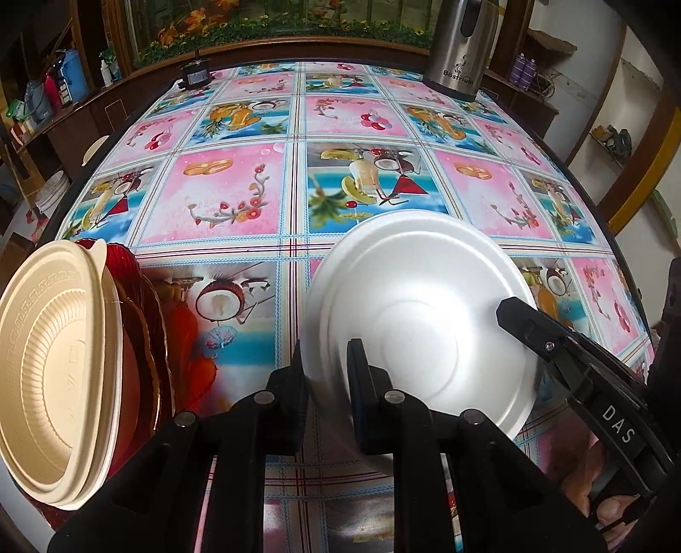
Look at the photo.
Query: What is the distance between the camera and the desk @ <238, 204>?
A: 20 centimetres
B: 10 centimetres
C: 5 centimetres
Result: A
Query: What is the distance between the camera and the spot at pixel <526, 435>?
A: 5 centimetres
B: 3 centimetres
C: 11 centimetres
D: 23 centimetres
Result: C
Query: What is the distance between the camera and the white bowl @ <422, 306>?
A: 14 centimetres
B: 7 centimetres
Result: A
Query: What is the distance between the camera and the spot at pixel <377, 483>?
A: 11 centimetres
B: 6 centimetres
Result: A
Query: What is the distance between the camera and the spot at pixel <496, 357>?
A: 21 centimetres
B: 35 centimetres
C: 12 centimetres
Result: C
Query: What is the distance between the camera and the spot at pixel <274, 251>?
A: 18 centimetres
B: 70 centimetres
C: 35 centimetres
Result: A
